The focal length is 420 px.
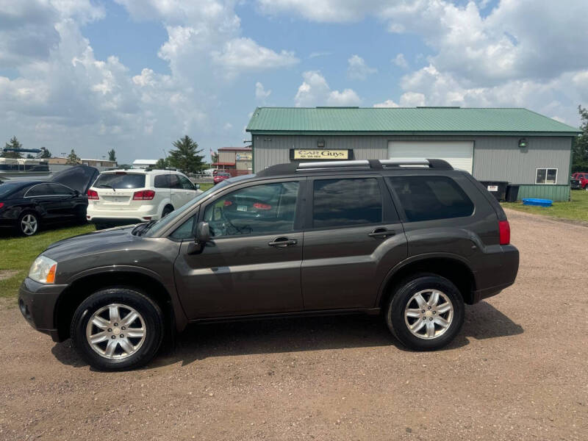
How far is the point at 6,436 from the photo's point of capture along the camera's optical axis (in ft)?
9.37

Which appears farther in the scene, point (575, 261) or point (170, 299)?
point (575, 261)

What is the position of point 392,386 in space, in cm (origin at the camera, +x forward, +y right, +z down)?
(343, 80, 134)

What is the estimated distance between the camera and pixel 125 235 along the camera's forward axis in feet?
13.5

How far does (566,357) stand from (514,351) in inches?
16.6

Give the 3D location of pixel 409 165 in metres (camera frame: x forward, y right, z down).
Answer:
(4.33, 1.17, -0.56)

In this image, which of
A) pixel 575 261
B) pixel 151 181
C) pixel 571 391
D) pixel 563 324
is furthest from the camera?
pixel 151 181

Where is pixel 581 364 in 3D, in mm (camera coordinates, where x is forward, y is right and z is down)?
(3748, 2538, 1274)

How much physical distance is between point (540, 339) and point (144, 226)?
4.23 m

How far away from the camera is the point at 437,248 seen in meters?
3.99

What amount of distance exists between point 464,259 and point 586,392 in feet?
4.51

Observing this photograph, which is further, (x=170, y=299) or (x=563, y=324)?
(x=563, y=324)

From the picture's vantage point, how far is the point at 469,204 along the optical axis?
13.8 feet

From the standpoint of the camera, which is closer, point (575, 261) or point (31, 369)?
point (31, 369)

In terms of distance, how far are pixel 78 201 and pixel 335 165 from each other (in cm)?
1011

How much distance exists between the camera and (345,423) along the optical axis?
295 centimetres

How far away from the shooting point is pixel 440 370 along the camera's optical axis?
370 centimetres

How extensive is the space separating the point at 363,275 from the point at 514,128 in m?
22.2

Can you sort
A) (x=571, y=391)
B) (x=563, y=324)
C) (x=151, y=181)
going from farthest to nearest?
(x=151, y=181) → (x=563, y=324) → (x=571, y=391)

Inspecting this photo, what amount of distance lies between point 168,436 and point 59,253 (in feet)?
6.53

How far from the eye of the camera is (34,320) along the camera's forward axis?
372 centimetres

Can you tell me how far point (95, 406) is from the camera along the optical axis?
3.23 m

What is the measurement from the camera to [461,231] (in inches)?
160
